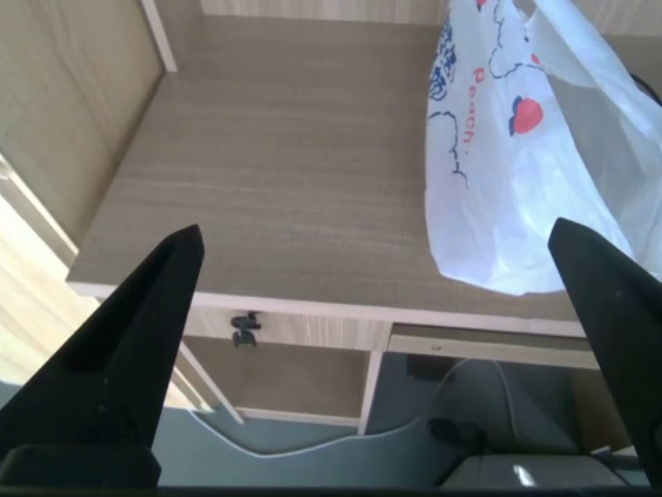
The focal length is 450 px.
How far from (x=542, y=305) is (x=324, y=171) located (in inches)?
10.30

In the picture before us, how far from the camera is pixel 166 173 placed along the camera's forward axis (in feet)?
1.660

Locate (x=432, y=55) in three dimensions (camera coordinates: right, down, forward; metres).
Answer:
(0.141, -0.268, 0.634)

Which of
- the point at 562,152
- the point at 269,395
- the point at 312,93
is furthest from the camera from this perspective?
the point at 269,395

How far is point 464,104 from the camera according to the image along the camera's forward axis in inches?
16.45

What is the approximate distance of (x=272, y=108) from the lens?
570mm

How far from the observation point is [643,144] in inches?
16.53

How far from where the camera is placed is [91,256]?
44.4 centimetres

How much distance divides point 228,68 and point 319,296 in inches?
14.58

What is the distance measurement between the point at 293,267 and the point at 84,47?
30.7 cm

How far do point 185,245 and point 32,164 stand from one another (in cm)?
38.6

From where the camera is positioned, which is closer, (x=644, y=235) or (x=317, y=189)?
(x=644, y=235)

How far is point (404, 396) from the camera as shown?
3.436ft

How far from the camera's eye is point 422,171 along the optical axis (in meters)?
0.511

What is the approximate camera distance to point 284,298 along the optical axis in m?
0.419

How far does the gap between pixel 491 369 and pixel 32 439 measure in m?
1.133

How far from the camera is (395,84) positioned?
1.966 ft

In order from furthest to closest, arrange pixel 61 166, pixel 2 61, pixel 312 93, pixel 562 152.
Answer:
pixel 312 93 → pixel 61 166 → pixel 2 61 → pixel 562 152

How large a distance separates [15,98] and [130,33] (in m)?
0.193

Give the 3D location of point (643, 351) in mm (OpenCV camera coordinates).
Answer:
(63, 21, 91)

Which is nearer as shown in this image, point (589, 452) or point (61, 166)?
point (61, 166)

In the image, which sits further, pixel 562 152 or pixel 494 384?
pixel 494 384

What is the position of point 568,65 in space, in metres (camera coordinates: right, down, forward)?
(0.230, -0.177, 0.439)
